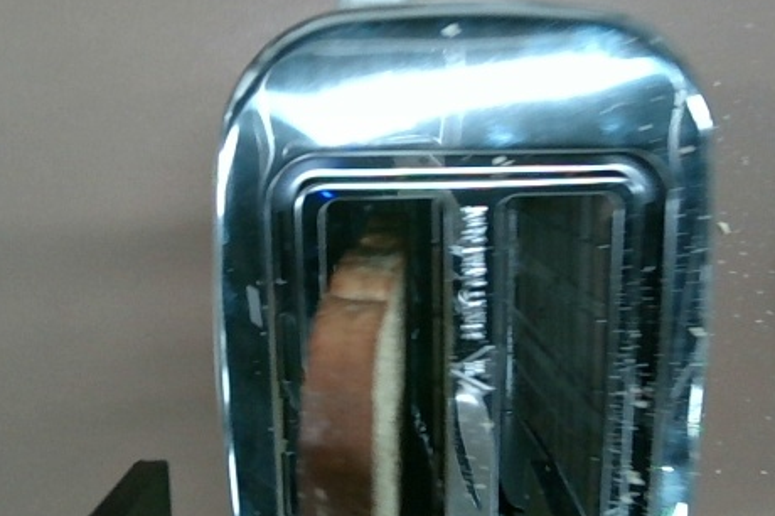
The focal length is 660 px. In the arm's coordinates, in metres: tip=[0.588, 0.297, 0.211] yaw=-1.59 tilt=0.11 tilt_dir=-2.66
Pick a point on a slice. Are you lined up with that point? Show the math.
Slice: at (352, 388)
Where the gripper would land: (348, 478)
Offset right in the picture ≈ 0.003 m
Offset up in the picture ≈ 0.024 m
Picture right, in the arm's axes = (cos(yaw), sin(yaw)) = (cos(-1.59), sin(-1.59)) = (-0.019, -1.000)
Picture up, in the arm's axes = (-sin(yaw), cos(yaw)) = (1.000, -0.019)
Move = offset right · picture right + offset up · picture up = 0.003 · (-0.019, -1.000) + 0.024 · (1.000, -0.019) = (0.024, -0.003) m
New position = tip + move = (0.588, 0.297) + (0.024, -0.003) = (0.612, 0.294) m
Distance to move = √(0.024² + (-0.003)²) = 0.024 m
Lined up (within 0.02 m)? 0.024 ≥ 0.02, so no
